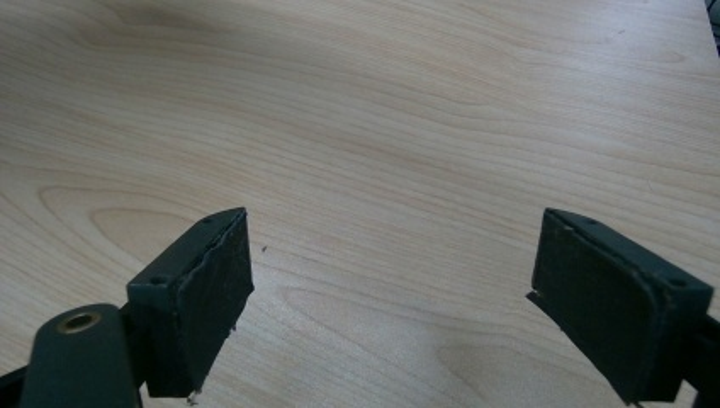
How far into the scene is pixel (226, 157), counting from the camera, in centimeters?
~16.9 centimeters.

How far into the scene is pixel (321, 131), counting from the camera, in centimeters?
~18.0 centimeters.

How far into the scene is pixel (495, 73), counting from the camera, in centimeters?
~20.8 centimeters.

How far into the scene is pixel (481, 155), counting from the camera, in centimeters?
~17.4 centimeters.

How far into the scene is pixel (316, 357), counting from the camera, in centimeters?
~12.3 centimeters.

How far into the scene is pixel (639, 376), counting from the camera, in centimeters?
~6.3 centimeters.

